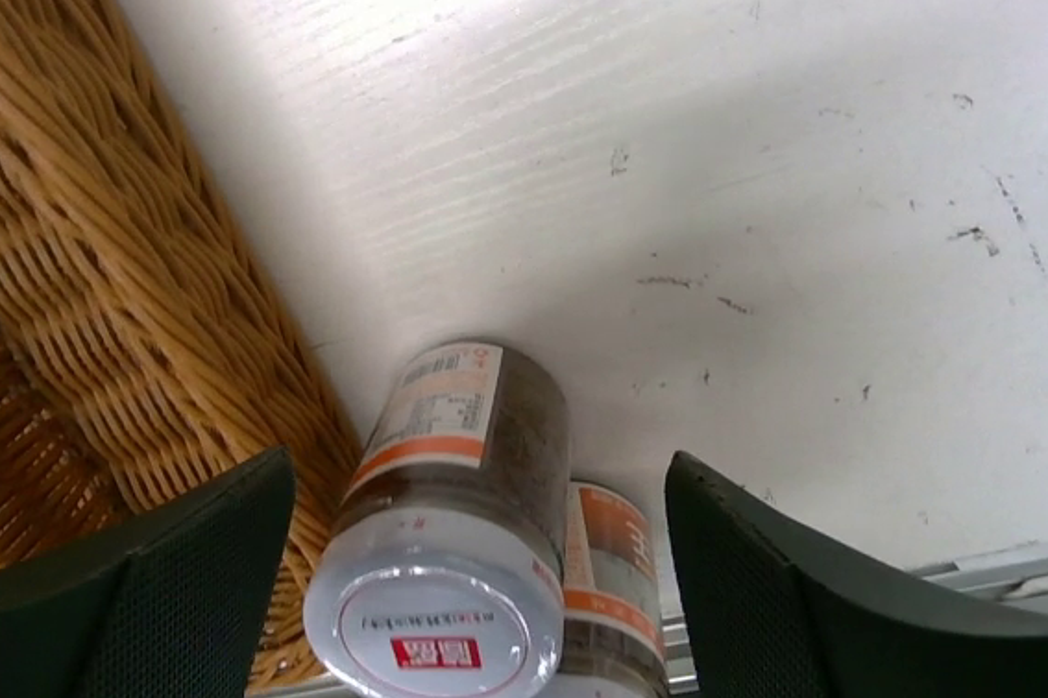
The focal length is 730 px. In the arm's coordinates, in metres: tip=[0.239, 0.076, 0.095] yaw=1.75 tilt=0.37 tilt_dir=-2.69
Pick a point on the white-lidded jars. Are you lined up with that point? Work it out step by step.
White-lidded jars: at (450, 532)
Going straight down, the gripper lands at: (518, 300)
Gap right in the picture ≈ -0.006 m
Gap up in the picture ≈ -0.016 m
Picture right, in the arm's axes = (cos(yaw), sin(yaw)) = (cos(1.75), sin(1.75)) = (-0.178, 0.984)
Picture up, in the arm's axes = (-sin(yaw), cos(yaw)) = (-0.984, -0.178)
Move = gap right × picture right + gap up × picture up = -0.006 × (-0.178, 0.984) + (-0.016) × (-0.984, -0.178) = (0.017, -0.003) m
Goal = tip + move = (0.239, 0.076) + (0.017, -0.003) = (0.256, 0.073) m
Length of the move = √(0.017² + (-0.003)²) = 0.017 m
Lined up (within 0.02 m)? 0.017 < 0.02, so yes
